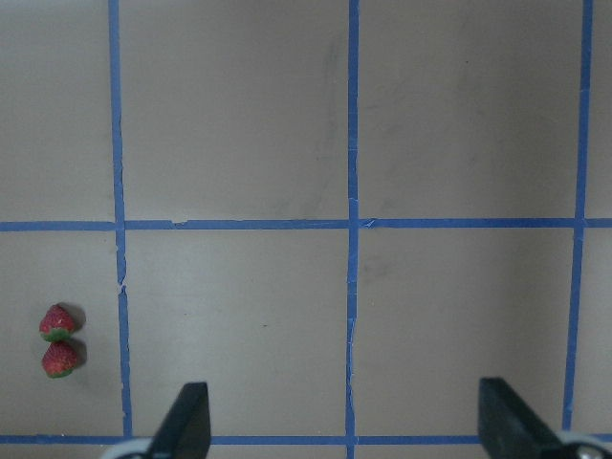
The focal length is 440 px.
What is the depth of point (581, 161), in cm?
45.5
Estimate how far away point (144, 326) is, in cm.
47.1
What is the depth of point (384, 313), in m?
0.470
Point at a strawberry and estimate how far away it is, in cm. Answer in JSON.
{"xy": [55, 327], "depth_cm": 44.9}
